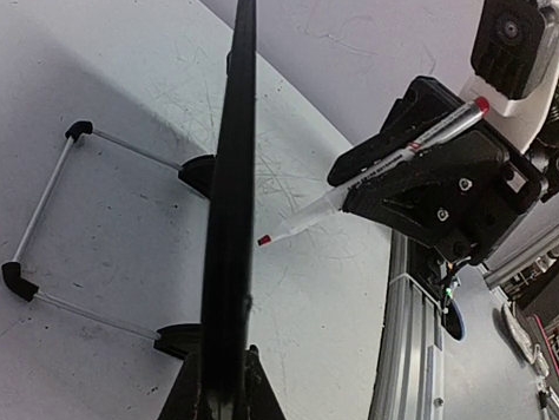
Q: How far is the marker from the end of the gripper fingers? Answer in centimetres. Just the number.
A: 15.8
